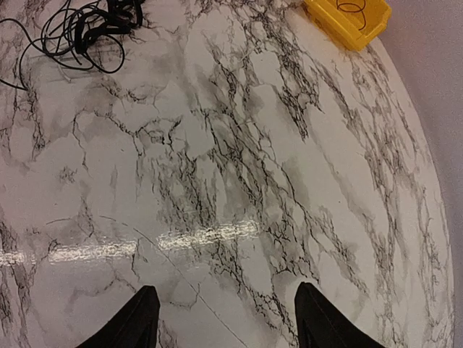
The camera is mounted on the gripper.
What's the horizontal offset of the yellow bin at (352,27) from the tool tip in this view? 20.0 cm right.
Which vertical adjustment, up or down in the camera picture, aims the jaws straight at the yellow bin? Up.
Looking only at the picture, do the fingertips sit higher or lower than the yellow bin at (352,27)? Lower.
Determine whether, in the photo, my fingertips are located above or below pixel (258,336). Above.
